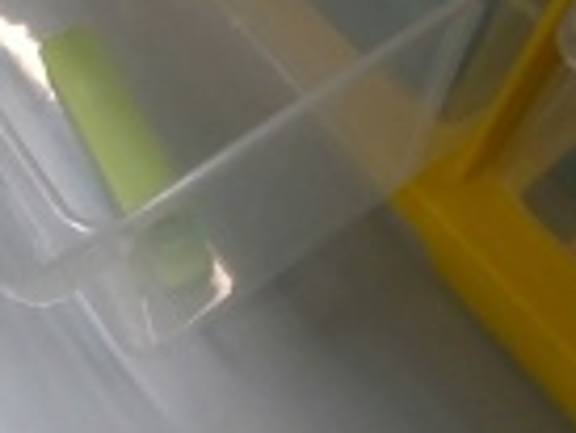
Measured point to point, the small light-green stick near (x=119, y=124) and the point at (x=468, y=271) are 8.3 cm apart.
The real-world distance between the point at (x=73, y=149) and the point at (x=2, y=153) is approximately 11.5 cm.
The real-world distance between the point at (x=153, y=317) and the point at (x=86, y=182) is approximately 6.7 cm.
